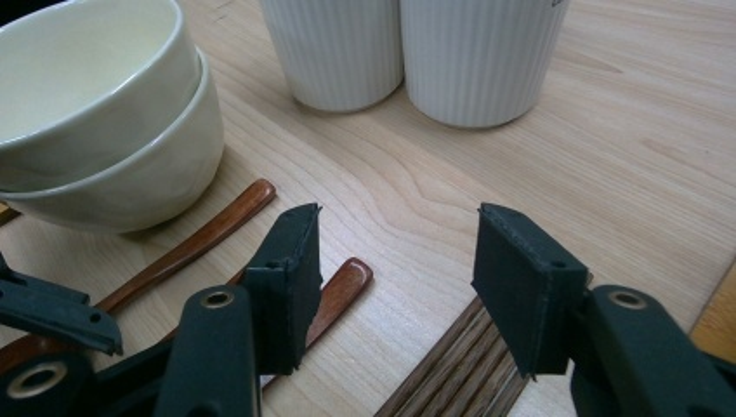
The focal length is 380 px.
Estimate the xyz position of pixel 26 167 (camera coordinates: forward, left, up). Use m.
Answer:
(0.141, 0.128, 0.015)

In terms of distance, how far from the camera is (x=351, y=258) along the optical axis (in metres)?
0.182

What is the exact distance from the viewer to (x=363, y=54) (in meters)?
0.216

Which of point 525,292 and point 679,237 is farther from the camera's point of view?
point 679,237

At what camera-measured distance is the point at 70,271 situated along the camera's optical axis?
20.5cm

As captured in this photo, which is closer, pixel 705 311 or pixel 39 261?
pixel 705 311

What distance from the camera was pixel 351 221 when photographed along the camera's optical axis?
0.202 meters

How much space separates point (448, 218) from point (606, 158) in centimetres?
9.5

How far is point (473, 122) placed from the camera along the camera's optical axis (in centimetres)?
22.1

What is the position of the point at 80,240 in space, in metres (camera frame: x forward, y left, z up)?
(0.218, 0.166, -0.019)

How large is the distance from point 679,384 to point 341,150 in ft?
0.663

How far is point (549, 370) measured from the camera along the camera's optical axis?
0.077m

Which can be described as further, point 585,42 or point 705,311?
point 585,42

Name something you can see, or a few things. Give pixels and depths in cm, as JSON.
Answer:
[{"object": "dark wooden chopsticks", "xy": [460, 372], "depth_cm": 14.8}]

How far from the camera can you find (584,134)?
217 mm

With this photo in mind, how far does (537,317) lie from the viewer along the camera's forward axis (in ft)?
0.242

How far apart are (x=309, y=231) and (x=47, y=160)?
0.402ft

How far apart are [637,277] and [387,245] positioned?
113 millimetres
